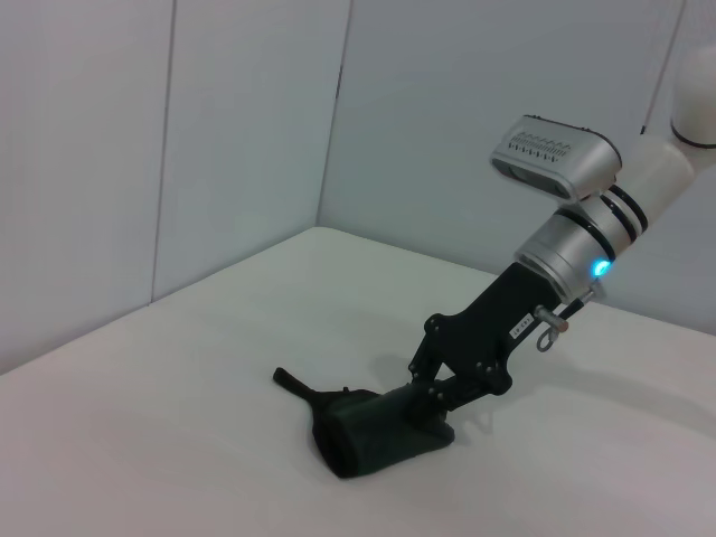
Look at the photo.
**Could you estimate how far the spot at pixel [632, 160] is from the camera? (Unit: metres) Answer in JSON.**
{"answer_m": 0.502}

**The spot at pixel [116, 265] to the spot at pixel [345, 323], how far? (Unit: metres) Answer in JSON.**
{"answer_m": 0.225}

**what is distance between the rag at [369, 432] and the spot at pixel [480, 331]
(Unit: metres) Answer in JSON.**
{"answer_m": 0.107}

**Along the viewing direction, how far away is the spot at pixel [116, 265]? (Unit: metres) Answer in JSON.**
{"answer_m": 0.586}

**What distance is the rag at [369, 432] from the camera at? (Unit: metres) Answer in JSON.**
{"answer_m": 0.466}

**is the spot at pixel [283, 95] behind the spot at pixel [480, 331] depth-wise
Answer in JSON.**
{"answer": true}

